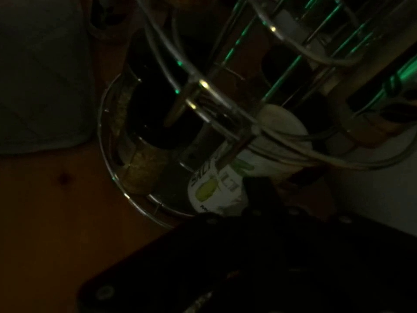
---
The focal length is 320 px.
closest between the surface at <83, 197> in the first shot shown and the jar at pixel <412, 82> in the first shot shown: the jar at pixel <412, 82> in the first shot shown
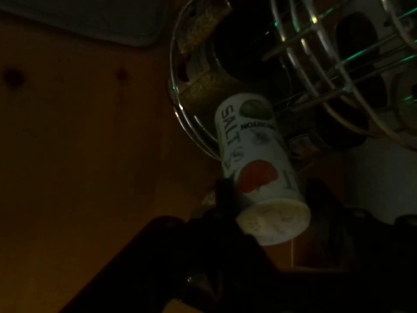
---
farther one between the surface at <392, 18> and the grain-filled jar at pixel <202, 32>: the grain-filled jar at pixel <202, 32>
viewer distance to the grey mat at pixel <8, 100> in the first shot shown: 250 mm
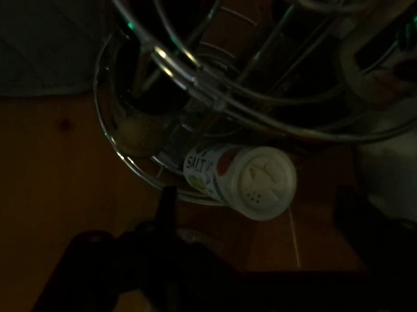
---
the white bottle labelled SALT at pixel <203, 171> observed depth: 202 mm
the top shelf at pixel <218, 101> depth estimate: 130 mm
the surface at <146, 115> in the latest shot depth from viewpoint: 177 mm
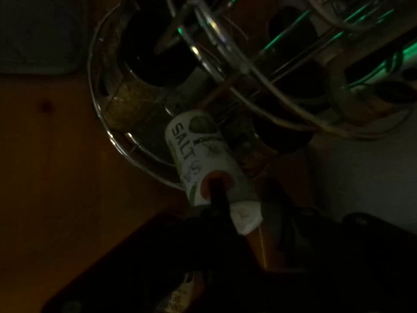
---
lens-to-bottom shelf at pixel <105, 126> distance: 219 mm
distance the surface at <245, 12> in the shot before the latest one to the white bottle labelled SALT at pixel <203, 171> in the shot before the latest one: 230 mm
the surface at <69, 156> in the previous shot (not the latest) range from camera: 246 mm
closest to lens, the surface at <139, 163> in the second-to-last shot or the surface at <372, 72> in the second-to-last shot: the surface at <372, 72> in the second-to-last shot
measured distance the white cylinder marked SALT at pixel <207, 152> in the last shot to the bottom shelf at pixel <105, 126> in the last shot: 81 mm
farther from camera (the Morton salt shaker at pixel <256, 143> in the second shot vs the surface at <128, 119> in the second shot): the surface at <128, 119> in the second shot
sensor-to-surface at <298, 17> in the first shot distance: 212 mm
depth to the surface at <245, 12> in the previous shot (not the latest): 353 mm
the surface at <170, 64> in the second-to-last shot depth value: 123 mm
